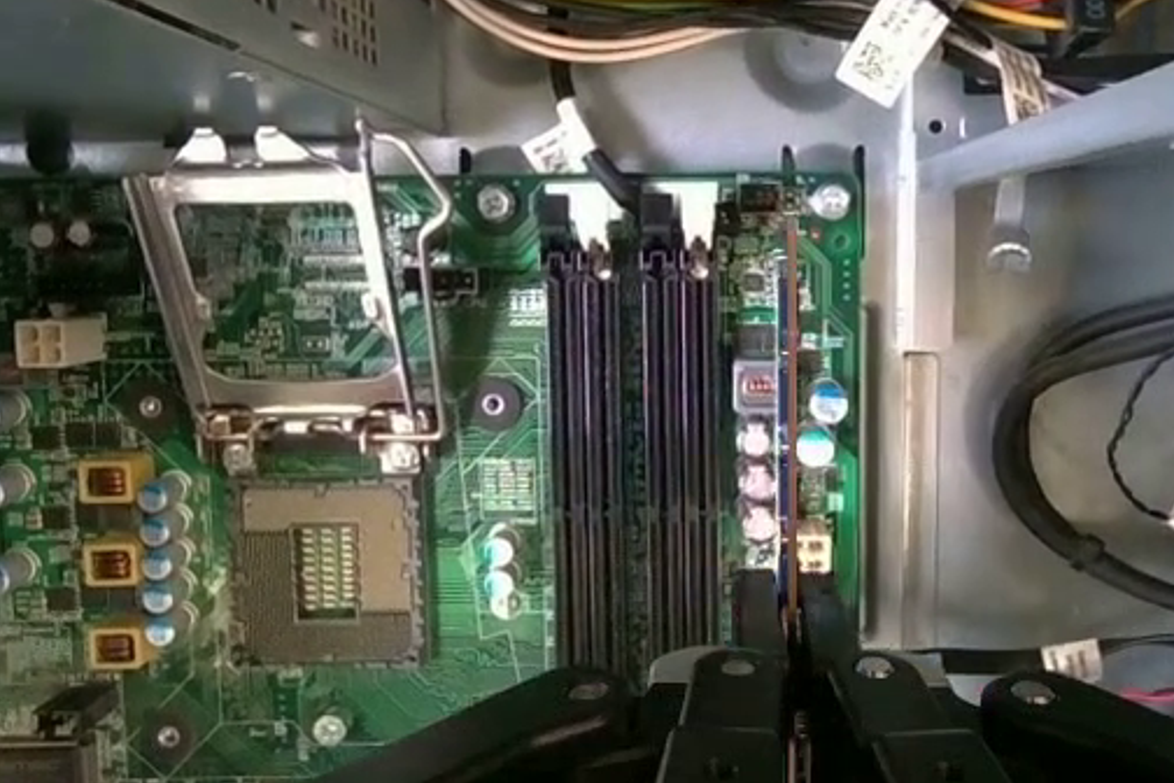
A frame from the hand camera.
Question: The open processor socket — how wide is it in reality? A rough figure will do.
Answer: 4 cm

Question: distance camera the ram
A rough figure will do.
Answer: 20 cm

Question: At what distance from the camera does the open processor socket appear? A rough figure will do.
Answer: 20 cm

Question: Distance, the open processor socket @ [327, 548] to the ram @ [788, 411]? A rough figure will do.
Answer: 11 cm

